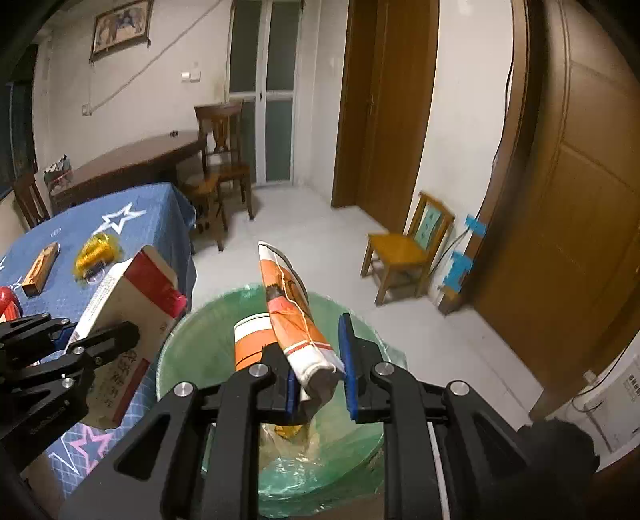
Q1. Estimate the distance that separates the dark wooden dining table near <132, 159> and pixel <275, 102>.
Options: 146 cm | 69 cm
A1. 146 cm

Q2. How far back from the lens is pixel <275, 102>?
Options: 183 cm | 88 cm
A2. 183 cm

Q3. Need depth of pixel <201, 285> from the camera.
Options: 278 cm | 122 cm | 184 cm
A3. 122 cm

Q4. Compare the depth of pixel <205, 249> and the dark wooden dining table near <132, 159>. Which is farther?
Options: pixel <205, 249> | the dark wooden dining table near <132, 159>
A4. pixel <205, 249>

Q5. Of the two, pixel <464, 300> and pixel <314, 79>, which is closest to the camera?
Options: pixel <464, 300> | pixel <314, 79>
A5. pixel <464, 300>

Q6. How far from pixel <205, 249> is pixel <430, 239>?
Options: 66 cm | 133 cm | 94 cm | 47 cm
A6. 133 cm

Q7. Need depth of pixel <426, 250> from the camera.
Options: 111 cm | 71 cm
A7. 111 cm

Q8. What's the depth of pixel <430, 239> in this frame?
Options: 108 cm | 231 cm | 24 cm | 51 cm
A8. 108 cm

